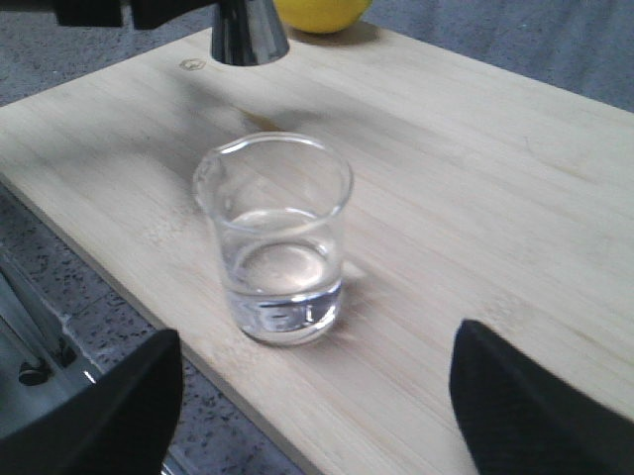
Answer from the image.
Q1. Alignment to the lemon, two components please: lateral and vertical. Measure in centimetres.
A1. Left: 0.6 centimeters, up: 9.0 centimeters

